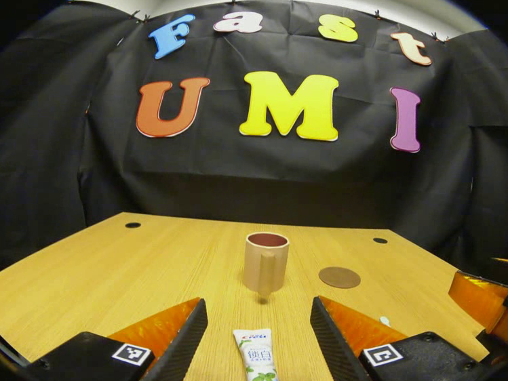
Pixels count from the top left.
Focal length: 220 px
Input: In photo terms, if a rope tied to the round brown coaster at column 336, row 276 is pulled leftwards, does the round brown coaster at column 336, row 276 move away from the centre or toward the centre?
Output: Toward the centre.
Input: If depth keying removed only the more distant of the white toothpaste tube and the tan cup, would the tan cup disappear from the picture?
Output: Yes.
